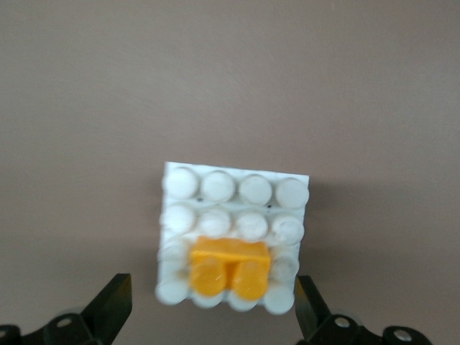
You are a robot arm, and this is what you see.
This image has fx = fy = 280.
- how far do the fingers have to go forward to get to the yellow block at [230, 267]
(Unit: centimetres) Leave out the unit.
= 5.4
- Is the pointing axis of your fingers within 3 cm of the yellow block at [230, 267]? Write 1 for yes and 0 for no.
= 1
